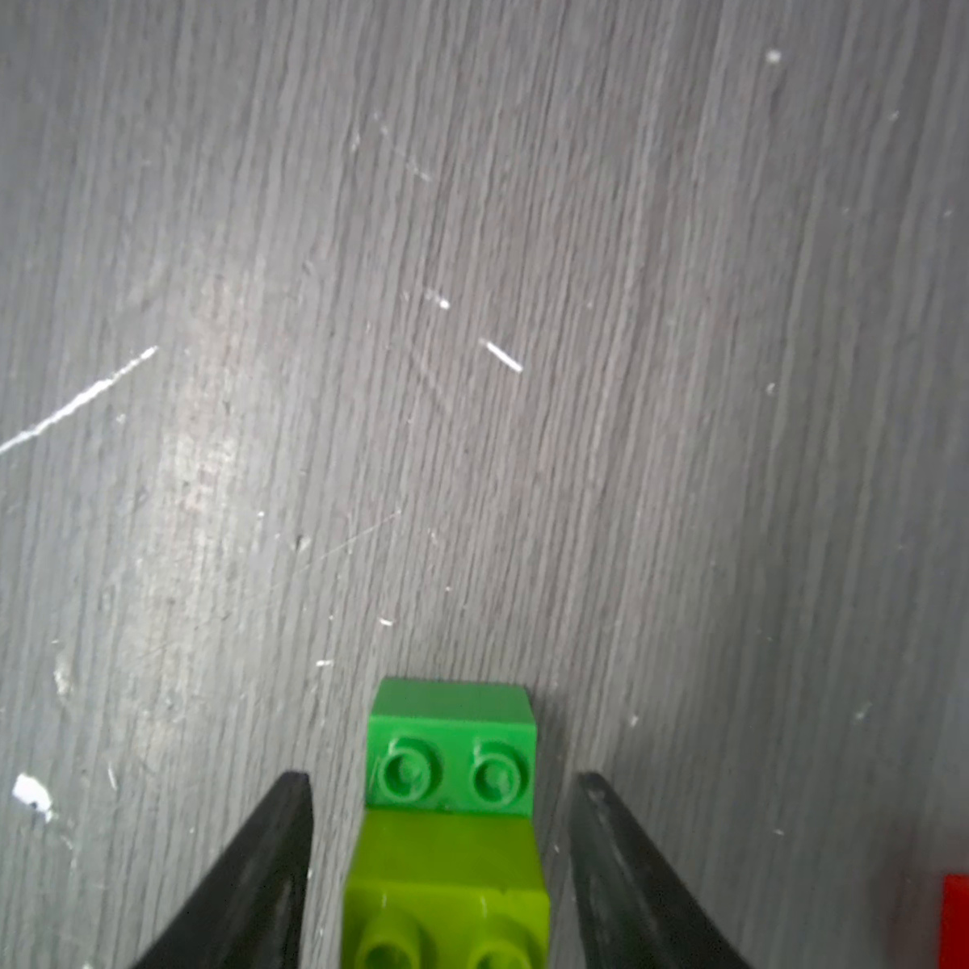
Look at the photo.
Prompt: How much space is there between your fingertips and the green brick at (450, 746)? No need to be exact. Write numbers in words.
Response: eight millimetres

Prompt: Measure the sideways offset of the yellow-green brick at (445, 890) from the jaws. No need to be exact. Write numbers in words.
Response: left: two millimetres

